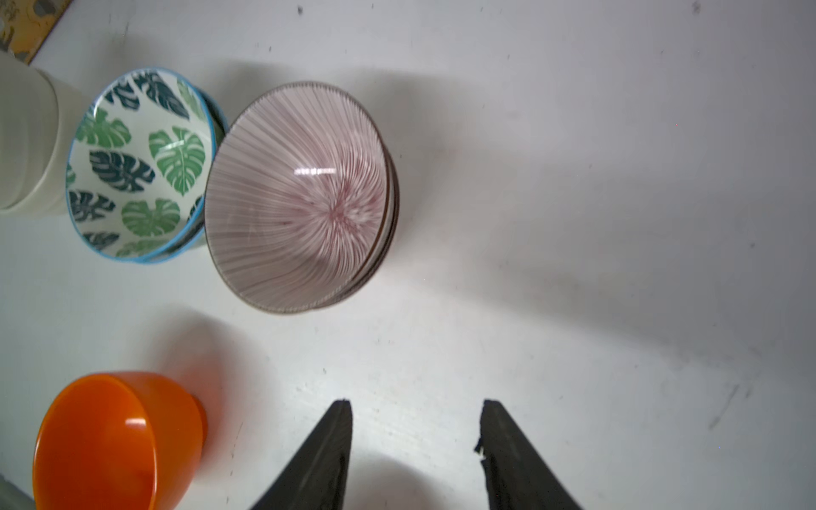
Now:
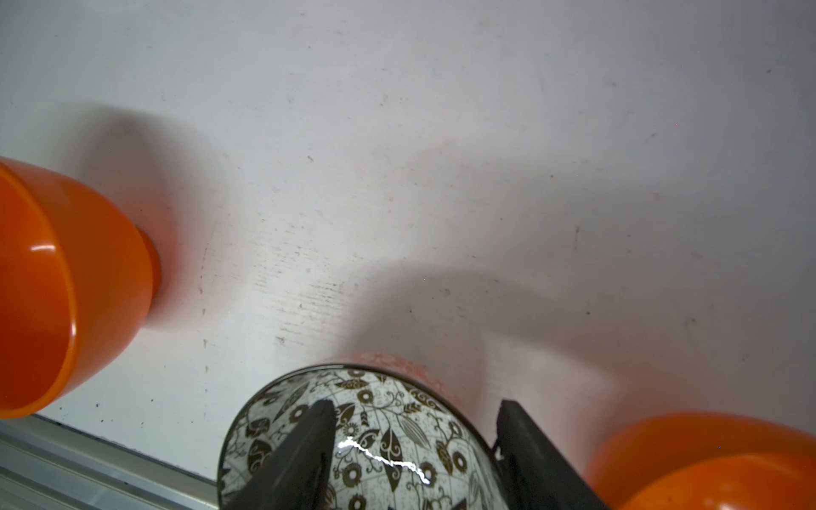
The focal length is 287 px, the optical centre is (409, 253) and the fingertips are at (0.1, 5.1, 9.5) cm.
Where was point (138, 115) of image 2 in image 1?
[213, 321]
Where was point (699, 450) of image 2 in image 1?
out of view
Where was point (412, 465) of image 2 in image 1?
out of view
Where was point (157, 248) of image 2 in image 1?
[207, 416]
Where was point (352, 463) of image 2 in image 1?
out of view
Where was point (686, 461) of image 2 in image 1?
out of view
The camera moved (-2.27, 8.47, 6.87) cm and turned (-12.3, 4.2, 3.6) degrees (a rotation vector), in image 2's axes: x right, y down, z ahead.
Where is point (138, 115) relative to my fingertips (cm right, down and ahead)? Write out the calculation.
In image 1: (213, 321)
Lens distortion: small, but non-square pixels can throw off triangulation
Depth ≈ 16.0 cm
Right of the camera ≈ -15.2 cm
Down from the camera ≈ -7.2 cm
Offset = (right, down, depth) - fingertips = (-15.2, -7.2, 16.0) - (0.1, 5.1, 9.5) = (-15.3, -12.3, 6.5) cm
Between the fingers? no
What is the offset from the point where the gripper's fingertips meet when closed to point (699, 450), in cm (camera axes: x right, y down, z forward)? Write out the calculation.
In image 1: out of view, so can't triangulate
Depth ≈ 9.6 cm
Right of the camera ≈ 9.8 cm
Down from the camera ≈ 6.2 cm
Offset = (right, down, depth) - fingertips = (9.8, 6.2, 9.6) - (0.1, 5.1, 9.5) = (9.7, 1.1, 0.1) cm
Between the fingers? no
